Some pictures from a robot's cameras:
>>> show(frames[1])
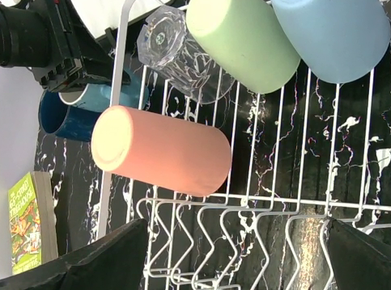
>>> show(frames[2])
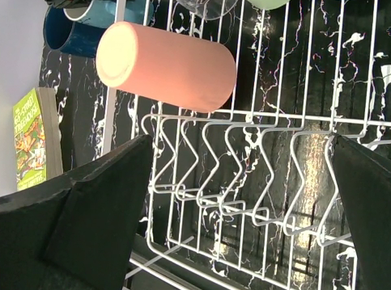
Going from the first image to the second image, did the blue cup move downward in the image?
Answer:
no
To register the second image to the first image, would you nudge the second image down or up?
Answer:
down
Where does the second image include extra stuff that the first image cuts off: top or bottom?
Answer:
bottom
